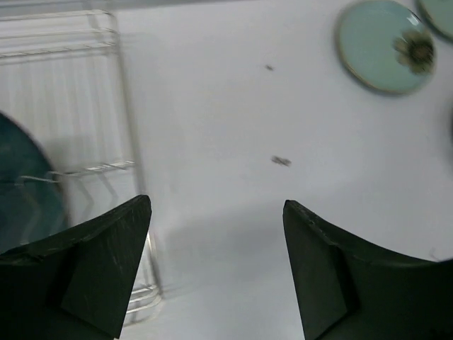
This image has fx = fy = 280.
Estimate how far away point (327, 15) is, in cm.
53.0
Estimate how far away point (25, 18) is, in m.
0.44
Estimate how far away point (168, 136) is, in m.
0.43
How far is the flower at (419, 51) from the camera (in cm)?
55.2
